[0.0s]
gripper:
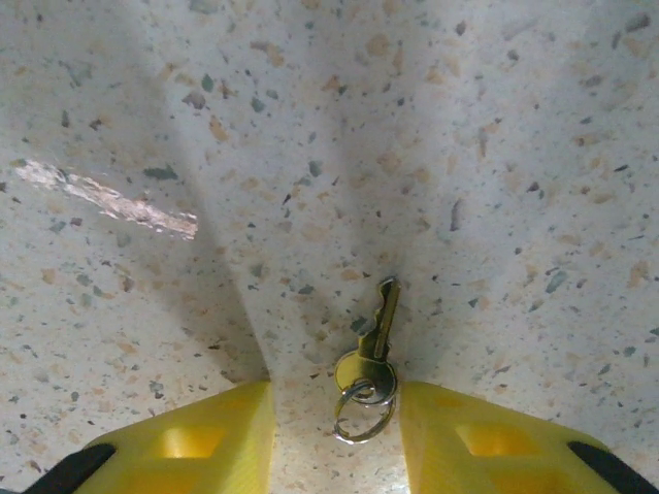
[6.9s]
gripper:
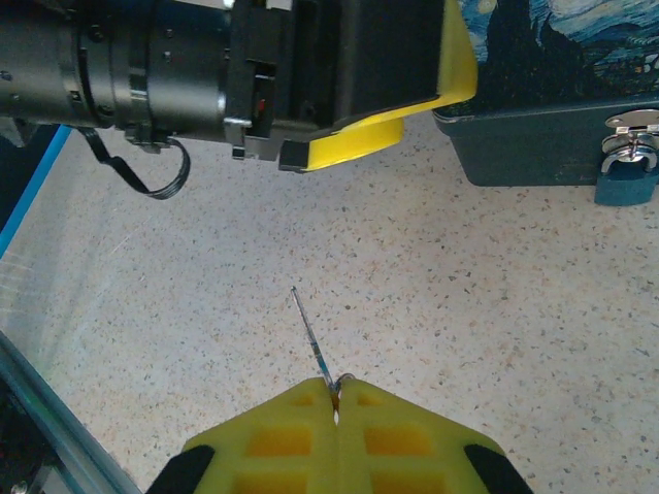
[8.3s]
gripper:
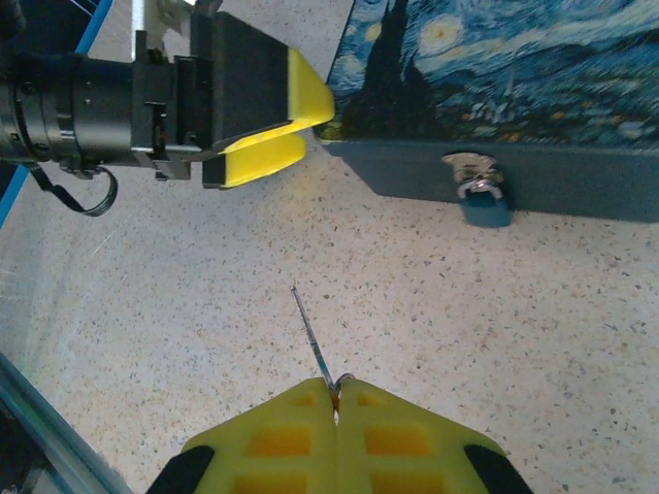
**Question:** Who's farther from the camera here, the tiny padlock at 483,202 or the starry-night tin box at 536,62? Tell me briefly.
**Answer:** The tiny padlock is more distant.

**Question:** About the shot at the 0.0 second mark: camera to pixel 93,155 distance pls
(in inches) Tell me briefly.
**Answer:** 2.8 inches.

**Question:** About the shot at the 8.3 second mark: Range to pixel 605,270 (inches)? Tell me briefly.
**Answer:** That's 7.7 inches.

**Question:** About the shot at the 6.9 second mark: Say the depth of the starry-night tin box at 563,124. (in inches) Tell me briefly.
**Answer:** Close to 6.9 inches.

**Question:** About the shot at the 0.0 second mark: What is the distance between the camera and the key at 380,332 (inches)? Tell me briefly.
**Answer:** Roughly 3.4 inches from the viewpoint.

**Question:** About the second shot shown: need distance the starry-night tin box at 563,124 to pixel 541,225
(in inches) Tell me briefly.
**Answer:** Approximately 2.7 inches.

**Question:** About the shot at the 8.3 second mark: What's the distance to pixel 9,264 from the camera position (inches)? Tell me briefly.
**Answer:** Roughly 21.0 inches.

